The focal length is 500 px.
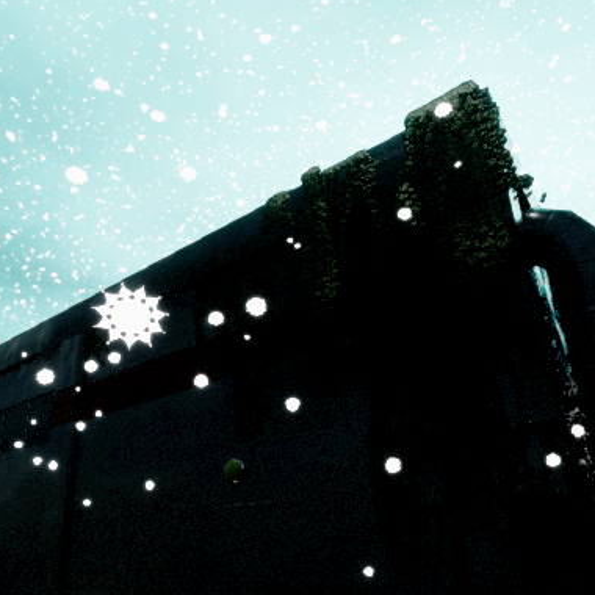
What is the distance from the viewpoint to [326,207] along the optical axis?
9.64 m

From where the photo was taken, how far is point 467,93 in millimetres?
8682

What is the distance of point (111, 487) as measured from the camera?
1105cm

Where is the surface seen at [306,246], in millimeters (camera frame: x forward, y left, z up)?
(9610, -160, 893)

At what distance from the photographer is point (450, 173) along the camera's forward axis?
8.30 meters

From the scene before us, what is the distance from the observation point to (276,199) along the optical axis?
35.1 feet

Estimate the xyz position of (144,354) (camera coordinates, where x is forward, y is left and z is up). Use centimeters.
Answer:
(1197, 368, -142)

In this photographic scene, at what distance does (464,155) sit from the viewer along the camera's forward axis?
324 inches

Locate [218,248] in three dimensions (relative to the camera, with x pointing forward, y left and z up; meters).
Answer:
(11.31, 1.74, 1.02)

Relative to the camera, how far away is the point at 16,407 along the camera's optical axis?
1513 cm

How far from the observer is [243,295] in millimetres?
10440

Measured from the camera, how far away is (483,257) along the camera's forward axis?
7.27 m
